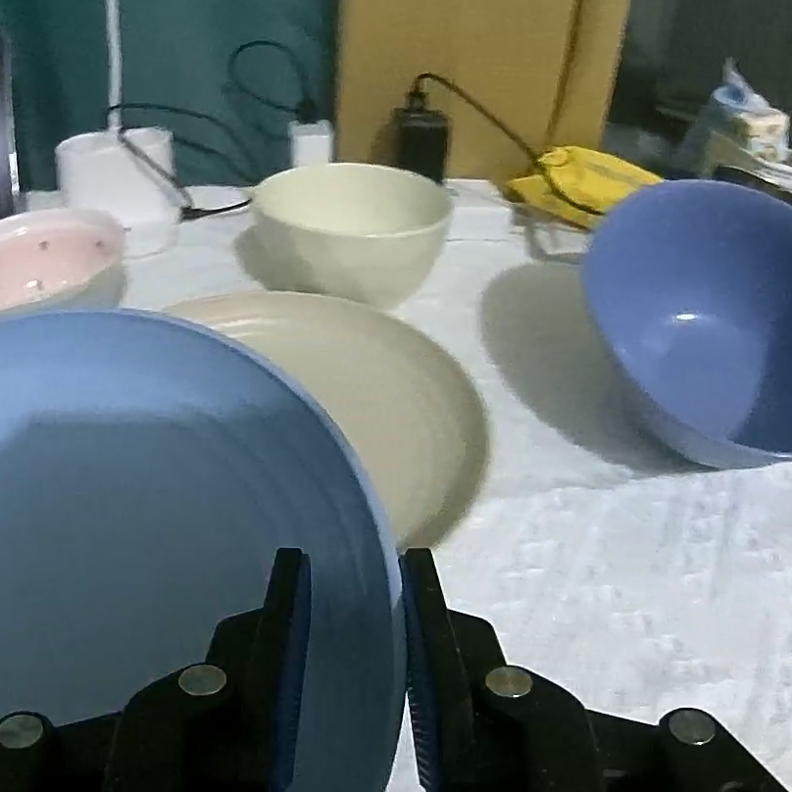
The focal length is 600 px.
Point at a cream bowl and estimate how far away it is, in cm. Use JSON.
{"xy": [366, 206], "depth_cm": 38.7}
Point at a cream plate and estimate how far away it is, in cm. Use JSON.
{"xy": [393, 391], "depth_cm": 29.6}
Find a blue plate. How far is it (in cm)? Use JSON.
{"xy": [33, 511], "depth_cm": 16.2}
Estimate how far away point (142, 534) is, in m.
0.158
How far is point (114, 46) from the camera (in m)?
0.358
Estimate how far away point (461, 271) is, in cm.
40.7
